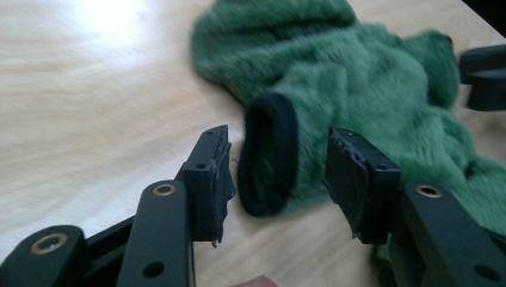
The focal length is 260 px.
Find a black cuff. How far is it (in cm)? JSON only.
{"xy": [269, 146], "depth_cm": 10.4}
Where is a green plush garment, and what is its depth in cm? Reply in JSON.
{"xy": [320, 72], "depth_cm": 11.5}
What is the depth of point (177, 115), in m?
0.131
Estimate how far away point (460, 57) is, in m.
0.175
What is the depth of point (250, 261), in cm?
10.8
